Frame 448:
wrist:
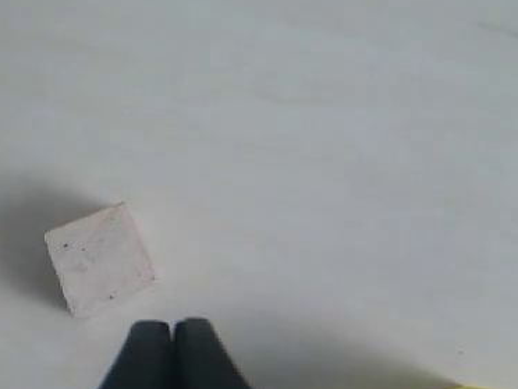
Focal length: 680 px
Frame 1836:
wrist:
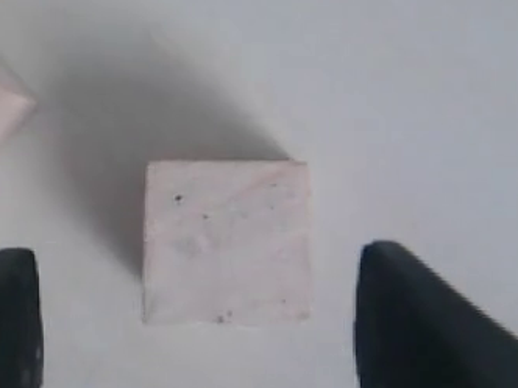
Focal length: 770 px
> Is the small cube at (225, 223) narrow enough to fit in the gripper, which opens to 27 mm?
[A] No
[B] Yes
[A]
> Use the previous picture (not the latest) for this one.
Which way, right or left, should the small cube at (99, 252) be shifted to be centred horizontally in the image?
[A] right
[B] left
[A]
